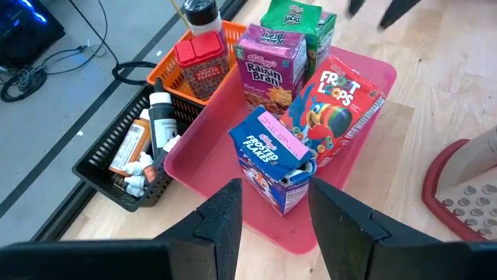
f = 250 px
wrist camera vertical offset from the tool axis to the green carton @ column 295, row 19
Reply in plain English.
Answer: The up/down move of the end effector in its own frame that lines it up with the green carton @ column 295, row 19 is 8.9 cm up.
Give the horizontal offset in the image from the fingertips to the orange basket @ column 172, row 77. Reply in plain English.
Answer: The sideways correction needed to align the end effector with the orange basket @ column 172, row 77 is 13.4 cm to the left.
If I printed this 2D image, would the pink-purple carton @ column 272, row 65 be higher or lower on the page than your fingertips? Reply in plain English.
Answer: The pink-purple carton @ column 272, row 65 is higher in the 2D image.
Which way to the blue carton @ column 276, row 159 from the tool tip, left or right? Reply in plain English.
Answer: Aligning the TCP with the blue carton @ column 276, row 159 requires a shift to the right.
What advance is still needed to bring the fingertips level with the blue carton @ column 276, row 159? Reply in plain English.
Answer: Moving straight along its axis, the tool tip reaches the level of the blue carton @ column 276, row 159 after 9.8 cm.
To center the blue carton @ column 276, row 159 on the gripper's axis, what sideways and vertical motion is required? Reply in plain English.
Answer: To line the gripper up with the blue carton @ column 276, row 159 in its own frame, it should move 1.1 cm to the right and 3.0 cm down.
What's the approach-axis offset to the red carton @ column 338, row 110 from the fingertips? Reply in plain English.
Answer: Along where the gripper points, the separation between its tips and the red carton @ column 338, row 110 is 17.1 cm.
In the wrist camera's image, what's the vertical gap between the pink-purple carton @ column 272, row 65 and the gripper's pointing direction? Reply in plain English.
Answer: Viewed through the wrist-mounted camera, the pink-purple carton @ column 272, row 65 is displaced vertically from the gripper's boresight by 4.0 cm up.
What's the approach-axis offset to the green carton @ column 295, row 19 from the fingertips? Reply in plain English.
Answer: The approach-axis offset between the TCP and the green carton @ column 295, row 19 is 21.8 cm.
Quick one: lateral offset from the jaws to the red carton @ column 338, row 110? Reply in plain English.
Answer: The lateral shift required before the jaws line up with the red carton @ column 338, row 110 is 8.4 cm to the right.
